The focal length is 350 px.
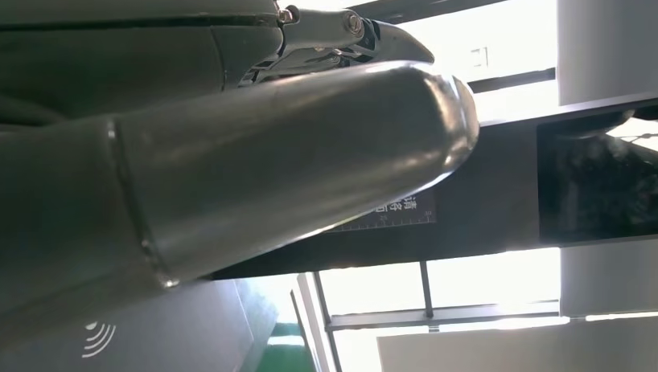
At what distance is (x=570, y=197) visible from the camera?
34.4 cm

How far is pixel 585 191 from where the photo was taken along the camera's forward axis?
1.114ft

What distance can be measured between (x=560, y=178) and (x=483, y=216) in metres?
0.08

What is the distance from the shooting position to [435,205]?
0.37 m

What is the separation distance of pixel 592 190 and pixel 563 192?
0.086 feet

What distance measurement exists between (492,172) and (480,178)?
0.043 feet

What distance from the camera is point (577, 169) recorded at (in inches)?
13.20

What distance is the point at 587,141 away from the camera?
32.6 cm

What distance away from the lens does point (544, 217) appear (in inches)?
13.96

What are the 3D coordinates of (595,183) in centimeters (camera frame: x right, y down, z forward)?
(26.4, -0.2, 33.6)

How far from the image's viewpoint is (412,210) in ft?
1.25

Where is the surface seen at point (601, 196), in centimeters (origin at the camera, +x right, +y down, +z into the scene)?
(27.2, 1.0, 33.8)

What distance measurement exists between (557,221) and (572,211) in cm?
1.7

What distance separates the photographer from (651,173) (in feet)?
1.06

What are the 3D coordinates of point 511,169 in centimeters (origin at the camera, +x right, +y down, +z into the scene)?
(18.5, -1.7, 34.7)

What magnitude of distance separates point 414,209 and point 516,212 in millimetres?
105

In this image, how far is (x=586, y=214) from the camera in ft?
1.13

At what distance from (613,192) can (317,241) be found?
31.2 cm
